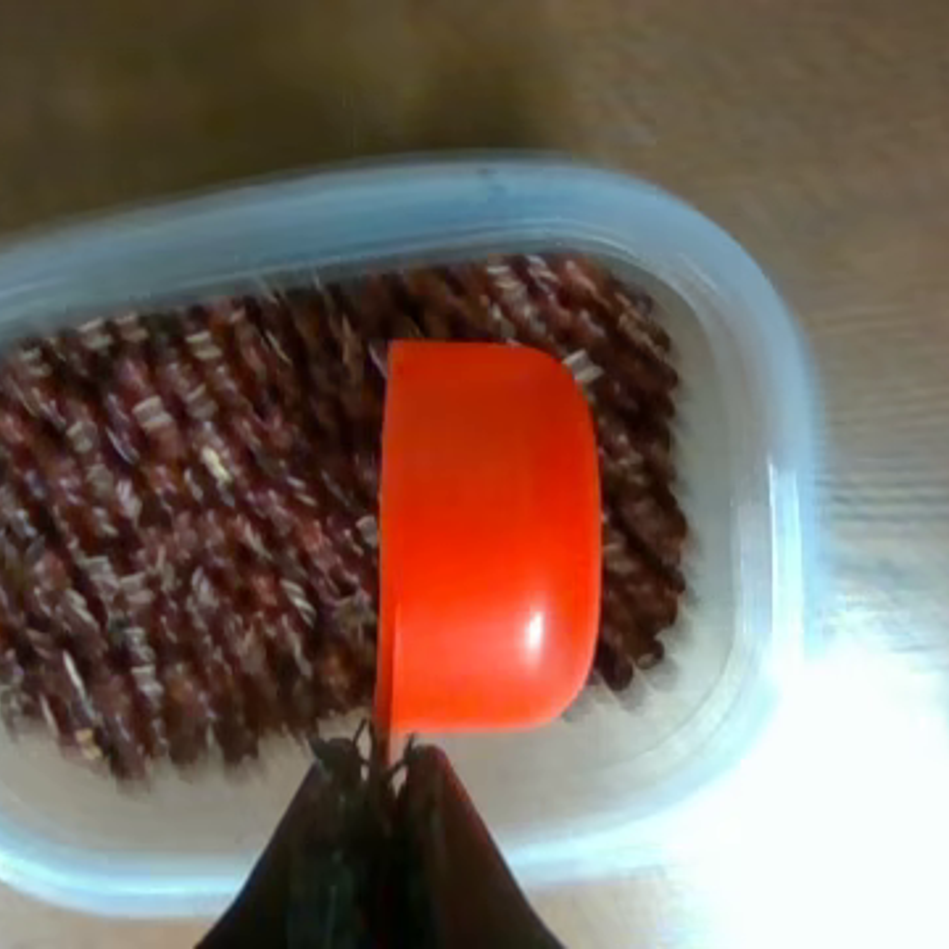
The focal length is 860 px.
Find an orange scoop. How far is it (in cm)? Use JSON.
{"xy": [488, 446], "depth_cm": 10.3}
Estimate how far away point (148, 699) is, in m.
0.17
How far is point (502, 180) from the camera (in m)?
0.12
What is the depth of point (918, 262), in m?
0.18
